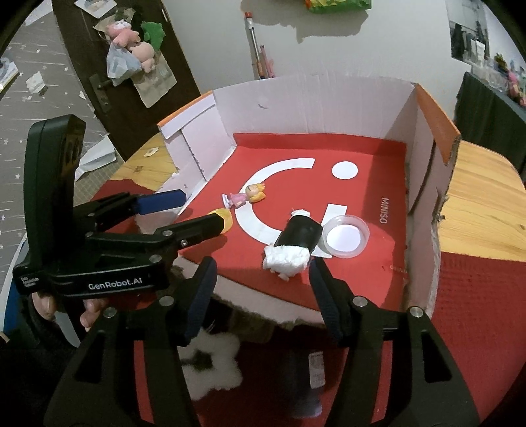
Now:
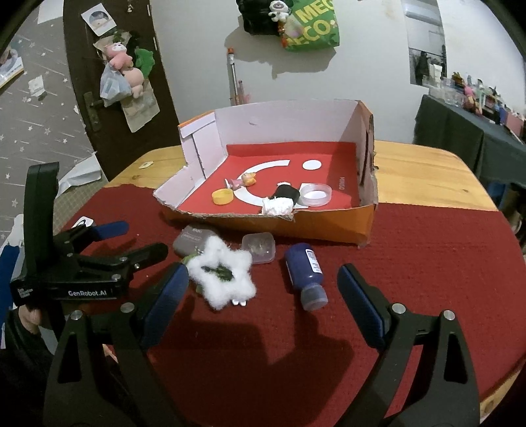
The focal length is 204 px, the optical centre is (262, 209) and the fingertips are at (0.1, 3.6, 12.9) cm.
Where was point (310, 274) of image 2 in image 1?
[307, 389]
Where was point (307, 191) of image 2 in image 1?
[333, 226]
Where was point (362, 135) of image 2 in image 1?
[417, 134]
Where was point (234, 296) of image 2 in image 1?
[214, 386]
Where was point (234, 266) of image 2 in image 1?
[216, 353]
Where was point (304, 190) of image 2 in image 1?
[329, 224]
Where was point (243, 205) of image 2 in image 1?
[244, 238]
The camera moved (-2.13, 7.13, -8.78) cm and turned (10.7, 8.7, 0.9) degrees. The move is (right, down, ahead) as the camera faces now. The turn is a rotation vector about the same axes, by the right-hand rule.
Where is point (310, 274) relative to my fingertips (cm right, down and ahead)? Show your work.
Same point in image 1: (307, 389)
Lens distortion: too large to triangulate
Estimated depth ≈ 15.4 cm
Right of the camera ≈ 3.9 cm
Down from the camera ≈ 5.3 cm
From the fingertips = (right, down, depth) - fingertips = (3.9, 5.3, 15.4) - (0.1, 3.6, 12.9) = (3.8, 1.7, 2.5) cm
Is that point where the fingertips would close? no
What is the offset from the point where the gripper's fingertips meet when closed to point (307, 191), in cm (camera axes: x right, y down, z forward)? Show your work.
Same point in image 1: (333, 226)
Lens distortion: small
With the camera's turn undone = (333, 226) rotated by (-10.7, -8.7, -0.9) degrees = (302, 263)
Disparity in y = 263 - 191 = 72 px
Pixels from centre = 263 - 209 = 54 px
Depth = (focal length × move down - pixels from centre × move ahead) / disparity = (204 × 7.13 - 54 × (-8.78)) / 72 = (1454.52 - (-474.12)) / 72 = 1928.64 / 72 = 26.8 cm
Right of the camera ≈ 6.1 cm
Down from the camera ≈ -2.3 cm
From the fingertips = (right, down, depth) - fingertips = (6.1, -2.3, 26.8) - (0.1, 3.6, 12.9) = (6.0, -5.9, 13.9) cm
Is that point where the fingertips would close? no
